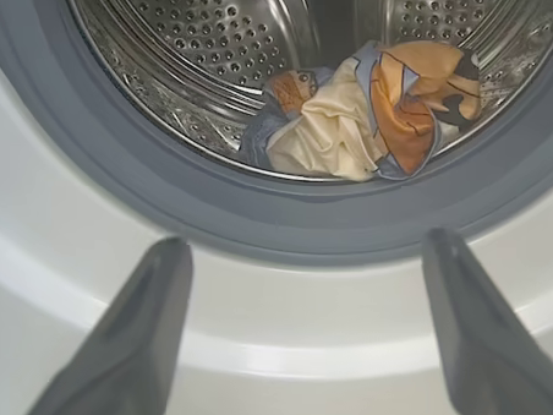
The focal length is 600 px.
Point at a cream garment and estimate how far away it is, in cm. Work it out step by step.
Position in the image: (326, 146)
Edges: (304, 104), (374, 170)
Size in pixels = sqrt((374 - 304)**2 + (170 - 104)**2) = 96 px
Physical size ~ 6.5 cm
Depth = focal length * physical size / size in pixels = 600 * 6.5 / 96 = 40.6 cm
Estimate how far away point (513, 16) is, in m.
0.62
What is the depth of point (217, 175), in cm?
36.8
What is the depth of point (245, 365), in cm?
37.3
